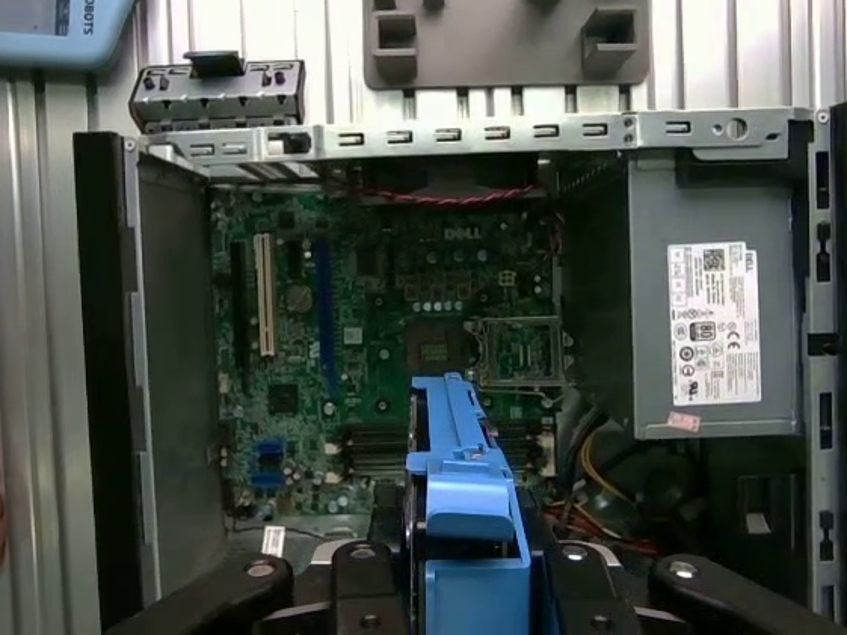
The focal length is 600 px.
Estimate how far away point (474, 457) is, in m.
0.147
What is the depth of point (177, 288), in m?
0.345
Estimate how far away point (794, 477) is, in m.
0.284
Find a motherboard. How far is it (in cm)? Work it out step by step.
Location: (348, 299)
Edge pixels: (218, 355), (563, 341)
Span in pixels = sqrt((563 - 218)**2 + (355 - 341)**2) = 345 px
Real span ~ 24.5 cm
Depth = focal length * real span / span in pixels = 600 * 24.5 / 345 = 42.6 cm
